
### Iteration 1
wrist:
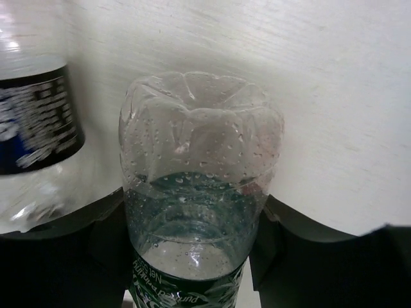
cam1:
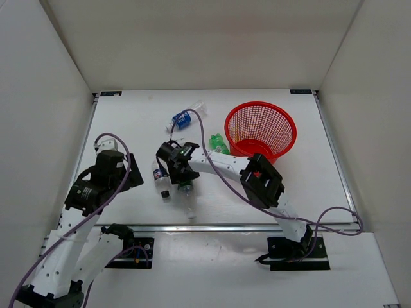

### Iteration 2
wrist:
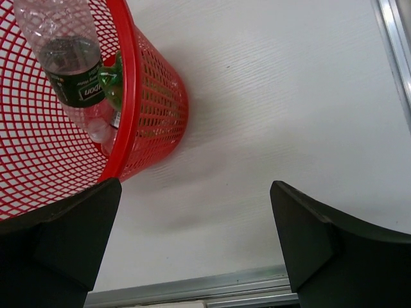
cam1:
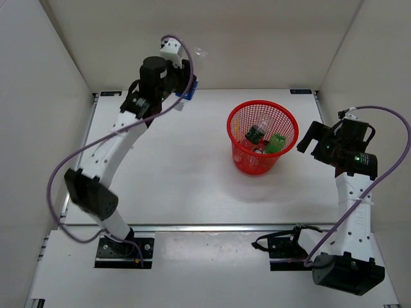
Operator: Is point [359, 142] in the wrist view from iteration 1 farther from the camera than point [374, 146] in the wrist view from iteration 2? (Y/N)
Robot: N
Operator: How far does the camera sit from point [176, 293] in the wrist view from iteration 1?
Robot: ~0.095 meters
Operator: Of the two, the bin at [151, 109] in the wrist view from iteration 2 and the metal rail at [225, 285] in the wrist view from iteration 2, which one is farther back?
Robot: the metal rail
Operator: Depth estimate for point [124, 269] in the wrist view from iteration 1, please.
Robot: ~0.112 meters
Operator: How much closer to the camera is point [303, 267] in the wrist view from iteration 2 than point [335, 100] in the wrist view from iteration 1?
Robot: 0.047 meters
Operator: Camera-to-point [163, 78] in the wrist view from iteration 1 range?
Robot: ~0.139 meters
